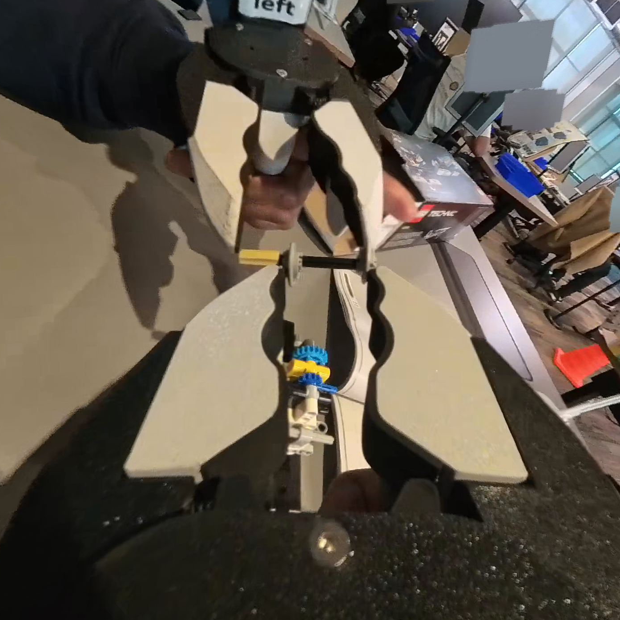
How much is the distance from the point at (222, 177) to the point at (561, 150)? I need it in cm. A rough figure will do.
371

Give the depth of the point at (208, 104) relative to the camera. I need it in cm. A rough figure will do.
17

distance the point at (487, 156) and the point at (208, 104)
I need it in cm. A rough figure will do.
254

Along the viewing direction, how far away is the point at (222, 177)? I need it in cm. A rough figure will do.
15

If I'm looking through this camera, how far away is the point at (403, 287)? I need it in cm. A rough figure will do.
11

